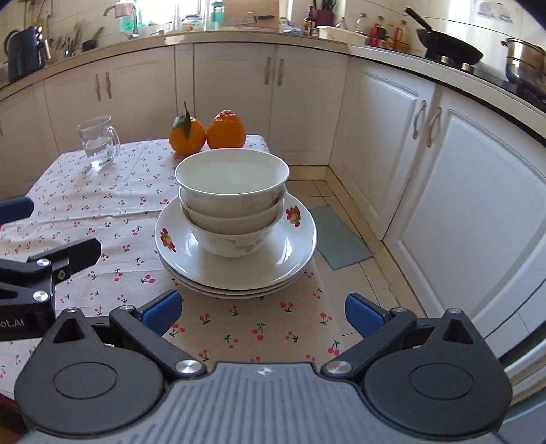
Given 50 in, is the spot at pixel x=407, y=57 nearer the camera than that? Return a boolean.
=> true
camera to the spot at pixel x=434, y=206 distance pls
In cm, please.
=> 68.1 cm
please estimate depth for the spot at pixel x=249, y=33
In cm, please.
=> 84.6 cm
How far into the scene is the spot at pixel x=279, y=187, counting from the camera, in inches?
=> 8.6 in
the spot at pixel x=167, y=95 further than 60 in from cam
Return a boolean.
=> false
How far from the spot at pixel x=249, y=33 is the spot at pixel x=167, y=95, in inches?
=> 18.7 in
